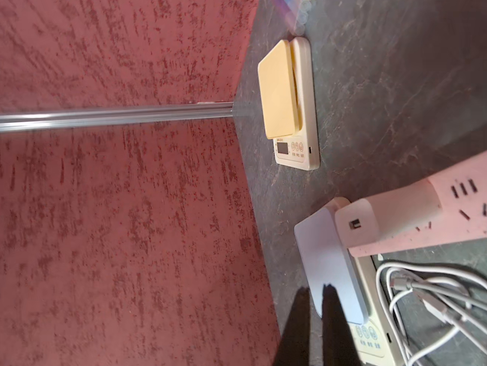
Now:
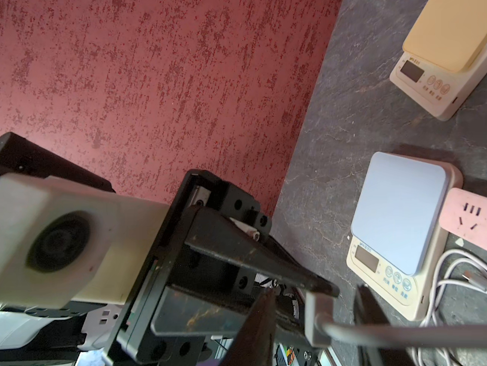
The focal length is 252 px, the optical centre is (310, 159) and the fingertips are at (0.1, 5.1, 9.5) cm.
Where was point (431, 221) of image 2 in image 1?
[344, 259]
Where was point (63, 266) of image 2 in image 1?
out of view
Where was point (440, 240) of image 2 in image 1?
[366, 268]
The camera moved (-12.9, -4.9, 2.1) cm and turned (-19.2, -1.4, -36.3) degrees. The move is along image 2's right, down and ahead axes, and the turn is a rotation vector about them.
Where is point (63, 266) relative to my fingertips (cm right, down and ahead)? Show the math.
In image 1: out of view, so can't triangulate
Depth ≈ 9.0 cm
Right of the camera ≈ -8.8 cm
Down from the camera ≈ 3.5 cm
From the fingertips = (right, down, depth) - fingertips = (-8.8, 3.5, 9.0) - (0.1, 5.1, 9.5) = (-8.9, -1.6, -0.5) cm
If I closed now, would that point be between the fingertips? no
